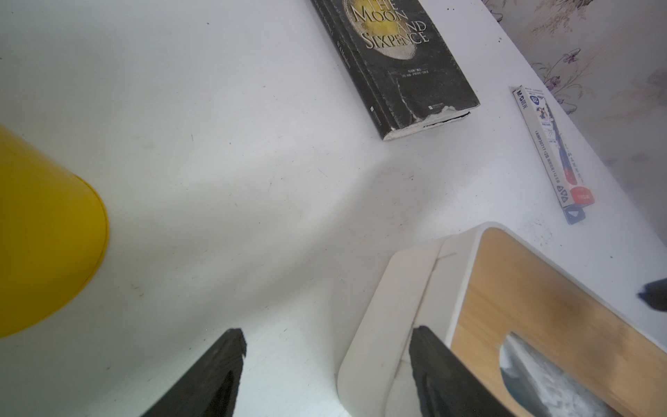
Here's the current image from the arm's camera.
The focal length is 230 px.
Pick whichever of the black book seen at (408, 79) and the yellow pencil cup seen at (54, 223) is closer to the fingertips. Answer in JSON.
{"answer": "yellow pencil cup"}

